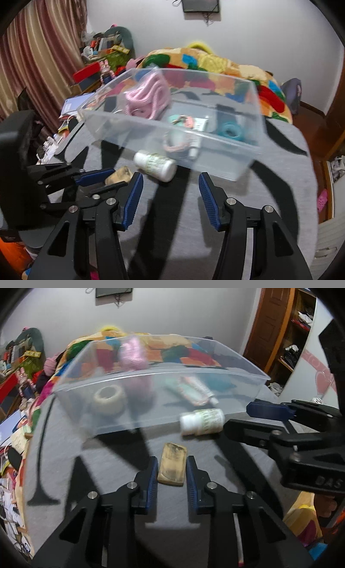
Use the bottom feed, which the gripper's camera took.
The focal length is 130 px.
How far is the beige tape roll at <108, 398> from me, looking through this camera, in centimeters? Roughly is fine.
11
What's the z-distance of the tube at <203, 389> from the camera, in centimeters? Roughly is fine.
13
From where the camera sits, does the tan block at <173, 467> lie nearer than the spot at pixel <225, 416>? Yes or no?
yes
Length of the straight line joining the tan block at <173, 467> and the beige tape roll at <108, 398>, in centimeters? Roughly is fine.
8
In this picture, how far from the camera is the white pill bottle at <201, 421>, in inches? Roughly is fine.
5
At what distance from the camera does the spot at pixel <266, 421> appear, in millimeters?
187
